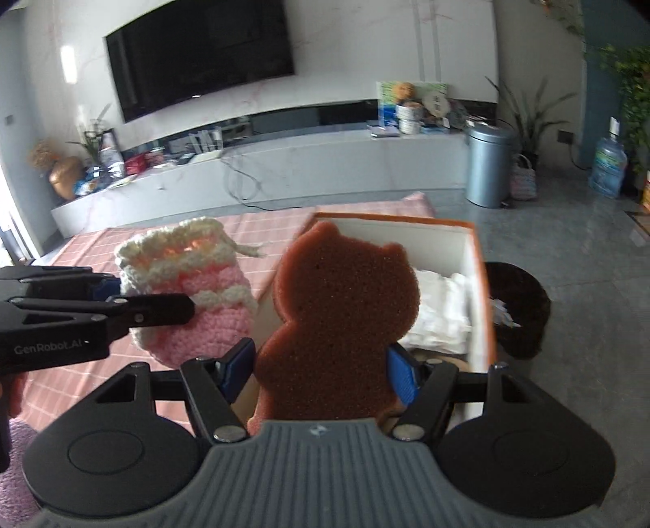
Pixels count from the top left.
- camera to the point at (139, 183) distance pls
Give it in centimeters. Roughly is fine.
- The estimated depth of the point at (139, 183) from the camera is 166 cm.
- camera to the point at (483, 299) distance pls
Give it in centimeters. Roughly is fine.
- The estimated depth of the point at (483, 299) from the camera is 24 cm.
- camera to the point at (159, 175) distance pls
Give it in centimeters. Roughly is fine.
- The estimated depth of the point at (159, 175) from the camera is 162 cm.
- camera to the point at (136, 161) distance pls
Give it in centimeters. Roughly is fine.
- The estimated depth of the point at (136, 161) from the camera is 176 cm.
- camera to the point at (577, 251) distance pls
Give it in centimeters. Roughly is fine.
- The estimated depth of the point at (577, 251) from the camera is 101 cm.
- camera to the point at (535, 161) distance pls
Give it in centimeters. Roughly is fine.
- The estimated depth of the point at (535, 161) from the camera is 135 cm.
